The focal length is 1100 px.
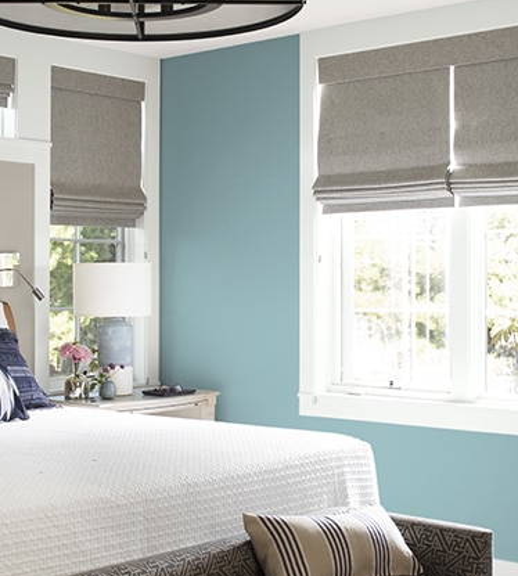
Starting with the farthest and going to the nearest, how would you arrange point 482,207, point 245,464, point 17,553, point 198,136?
point 198,136
point 482,207
point 245,464
point 17,553

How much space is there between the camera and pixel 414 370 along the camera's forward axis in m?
5.11

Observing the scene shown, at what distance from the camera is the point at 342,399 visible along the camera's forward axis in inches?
206

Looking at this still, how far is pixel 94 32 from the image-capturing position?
127 inches

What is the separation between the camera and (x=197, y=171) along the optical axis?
5.86 meters

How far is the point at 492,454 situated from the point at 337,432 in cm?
85

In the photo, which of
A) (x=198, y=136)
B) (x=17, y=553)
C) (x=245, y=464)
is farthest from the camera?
(x=198, y=136)

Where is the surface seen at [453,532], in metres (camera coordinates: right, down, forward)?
(0.55, 0.69, 3.11)

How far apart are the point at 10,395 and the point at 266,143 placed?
2.03 metres

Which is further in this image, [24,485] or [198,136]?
[198,136]

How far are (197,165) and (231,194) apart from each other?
30cm

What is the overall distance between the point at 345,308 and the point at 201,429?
161 centimetres

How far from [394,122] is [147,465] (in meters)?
2.40

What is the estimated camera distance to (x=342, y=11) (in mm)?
4966

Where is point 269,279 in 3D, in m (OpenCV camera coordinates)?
(0.05, -0.05, 5.55)

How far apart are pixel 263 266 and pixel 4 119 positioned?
4.79ft

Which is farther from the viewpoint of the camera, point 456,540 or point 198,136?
point 198,136

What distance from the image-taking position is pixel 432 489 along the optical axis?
4905 mm

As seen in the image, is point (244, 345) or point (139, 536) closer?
point (139, 536)

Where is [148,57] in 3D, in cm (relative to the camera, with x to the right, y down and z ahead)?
(-60, -126, 598)

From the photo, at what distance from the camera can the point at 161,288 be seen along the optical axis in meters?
6.03

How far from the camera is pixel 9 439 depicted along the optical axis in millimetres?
3720

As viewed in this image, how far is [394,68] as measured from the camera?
5.05m
